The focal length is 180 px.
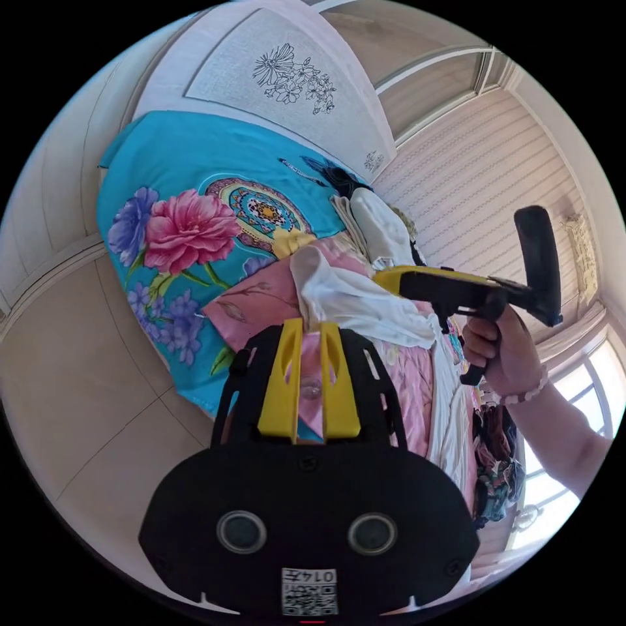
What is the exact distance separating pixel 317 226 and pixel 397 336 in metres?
0.278

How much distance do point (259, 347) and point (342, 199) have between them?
0.592 metres

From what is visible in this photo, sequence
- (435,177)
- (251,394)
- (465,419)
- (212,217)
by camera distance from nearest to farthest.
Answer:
(251,394), (212,217), (465,419), (435,177)

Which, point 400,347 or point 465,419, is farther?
point 465,419

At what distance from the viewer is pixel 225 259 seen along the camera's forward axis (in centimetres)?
19.0

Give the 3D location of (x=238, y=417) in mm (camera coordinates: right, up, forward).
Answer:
(-29, -38, 62)

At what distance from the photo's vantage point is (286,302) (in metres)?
0.211

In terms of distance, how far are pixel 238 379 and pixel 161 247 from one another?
0.198 meters

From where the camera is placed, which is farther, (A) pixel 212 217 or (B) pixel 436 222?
(B) pixel 436 222

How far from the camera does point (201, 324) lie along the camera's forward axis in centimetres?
16.3

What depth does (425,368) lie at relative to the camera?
401 millimetres

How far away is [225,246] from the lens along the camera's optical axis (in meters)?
0.195

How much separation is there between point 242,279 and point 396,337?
0.920 ft

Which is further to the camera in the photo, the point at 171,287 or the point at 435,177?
the point at 435,177

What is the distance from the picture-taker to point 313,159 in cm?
64.7

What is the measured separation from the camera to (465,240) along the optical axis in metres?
1.247

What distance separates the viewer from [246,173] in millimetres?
281

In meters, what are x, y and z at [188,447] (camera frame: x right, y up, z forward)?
(-0.453, -0.459, 0.469)

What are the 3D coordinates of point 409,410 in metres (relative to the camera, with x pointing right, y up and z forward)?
(0.174, -0.166, 0.285)

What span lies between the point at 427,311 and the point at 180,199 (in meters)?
0.720

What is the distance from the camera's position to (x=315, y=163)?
0.625 meters

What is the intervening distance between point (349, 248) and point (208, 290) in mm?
324

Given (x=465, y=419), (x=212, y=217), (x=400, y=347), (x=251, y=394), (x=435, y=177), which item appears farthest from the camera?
(x=435, y=177)
